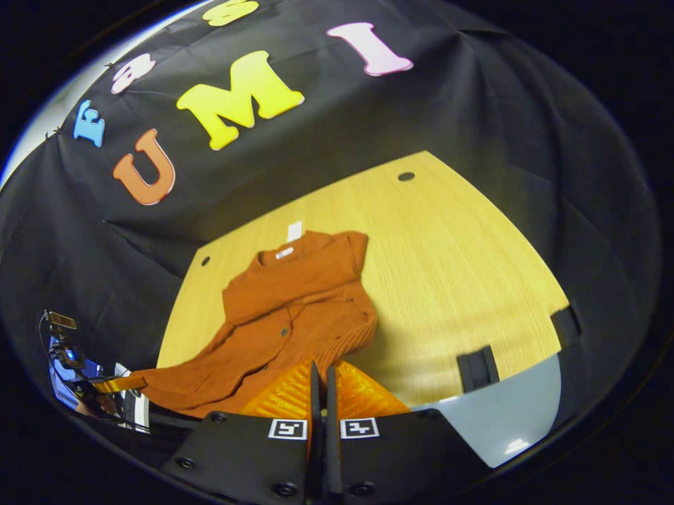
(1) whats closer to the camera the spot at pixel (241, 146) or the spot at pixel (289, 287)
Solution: The spot at pixel (289, 287), it seems.
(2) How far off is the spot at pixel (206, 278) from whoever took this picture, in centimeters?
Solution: It's about 71.0 centimeters away.
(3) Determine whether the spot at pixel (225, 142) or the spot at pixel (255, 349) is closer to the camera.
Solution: It looks like the spot at pixel (255, 349) is nearer.
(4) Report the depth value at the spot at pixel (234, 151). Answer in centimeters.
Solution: That's 62.2 centimeters.
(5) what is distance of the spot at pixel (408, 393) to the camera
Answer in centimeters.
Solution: I'd estimate 25.8 centimeters.
